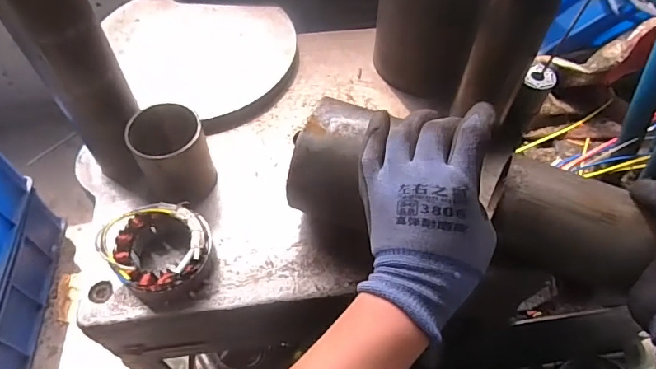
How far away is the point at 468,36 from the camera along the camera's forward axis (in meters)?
0.47

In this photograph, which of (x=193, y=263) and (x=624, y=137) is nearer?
(x=193, y=263)

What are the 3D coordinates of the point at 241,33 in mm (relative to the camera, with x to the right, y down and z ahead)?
(-115, -201, 619)

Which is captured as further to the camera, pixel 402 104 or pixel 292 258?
pixel 402 104

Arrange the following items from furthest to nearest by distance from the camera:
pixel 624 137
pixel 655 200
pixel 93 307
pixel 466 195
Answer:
1. pixel 624 137
2. pixel 93 307
3. pixel 655 200
4. pixel 466 195

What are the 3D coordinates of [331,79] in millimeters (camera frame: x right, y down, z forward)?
(5, -135, 597)

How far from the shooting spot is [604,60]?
0.64 metres

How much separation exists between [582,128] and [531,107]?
0.22 m

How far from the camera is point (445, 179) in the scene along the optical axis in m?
0.33

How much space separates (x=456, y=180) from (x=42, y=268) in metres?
0.88

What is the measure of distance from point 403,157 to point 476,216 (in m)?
0.07

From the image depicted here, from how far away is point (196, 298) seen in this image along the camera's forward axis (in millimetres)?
440

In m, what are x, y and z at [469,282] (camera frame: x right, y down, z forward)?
(0.103, 0.072, 0.341)

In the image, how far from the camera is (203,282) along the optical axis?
1.450 ft

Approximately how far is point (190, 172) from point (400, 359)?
0.27 m

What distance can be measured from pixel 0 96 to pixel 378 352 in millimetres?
1173

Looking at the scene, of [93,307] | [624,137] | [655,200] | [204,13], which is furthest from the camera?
[204,13]

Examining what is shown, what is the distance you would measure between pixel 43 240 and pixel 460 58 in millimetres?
840

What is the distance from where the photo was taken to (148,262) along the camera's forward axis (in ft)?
1.51

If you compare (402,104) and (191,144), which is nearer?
(191,144)

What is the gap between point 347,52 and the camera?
0.63 m

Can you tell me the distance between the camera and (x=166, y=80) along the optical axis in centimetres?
56.8

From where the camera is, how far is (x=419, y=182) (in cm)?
33.7
